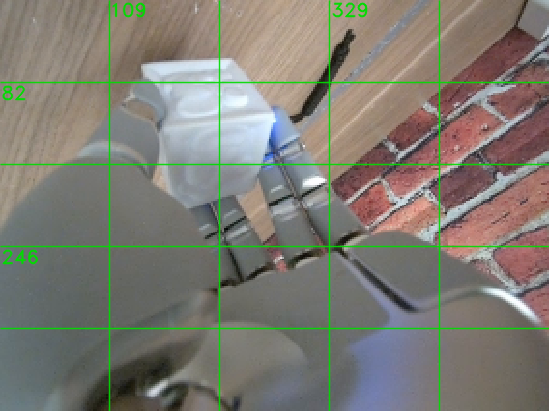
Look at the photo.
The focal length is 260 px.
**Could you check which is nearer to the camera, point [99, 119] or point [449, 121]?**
point [99, 119]

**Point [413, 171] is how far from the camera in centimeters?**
55.7 cm

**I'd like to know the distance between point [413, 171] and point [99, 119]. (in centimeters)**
55.2 cm

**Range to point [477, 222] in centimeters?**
50.9 cm

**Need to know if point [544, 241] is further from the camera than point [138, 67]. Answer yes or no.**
yes

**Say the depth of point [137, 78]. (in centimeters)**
19.3 cm

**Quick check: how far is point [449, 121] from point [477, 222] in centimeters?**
17.9 cm

